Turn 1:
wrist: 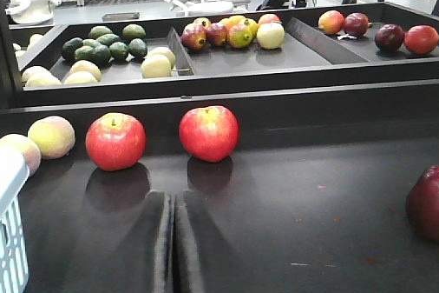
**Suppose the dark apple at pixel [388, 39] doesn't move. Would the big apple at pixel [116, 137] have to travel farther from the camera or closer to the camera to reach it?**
farther

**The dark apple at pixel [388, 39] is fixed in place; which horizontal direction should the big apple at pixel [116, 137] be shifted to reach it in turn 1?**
right

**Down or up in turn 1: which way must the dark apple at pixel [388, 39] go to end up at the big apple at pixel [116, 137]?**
down

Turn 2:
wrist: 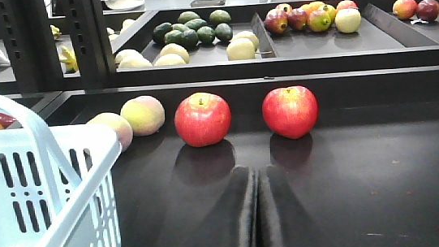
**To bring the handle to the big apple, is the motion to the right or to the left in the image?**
right

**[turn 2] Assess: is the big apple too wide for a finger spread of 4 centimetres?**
yes

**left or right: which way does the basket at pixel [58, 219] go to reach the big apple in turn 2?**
right

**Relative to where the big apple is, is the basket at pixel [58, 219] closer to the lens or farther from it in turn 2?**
closer

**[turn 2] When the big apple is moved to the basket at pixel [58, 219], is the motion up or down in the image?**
down

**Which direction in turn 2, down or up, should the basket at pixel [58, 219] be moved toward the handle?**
up

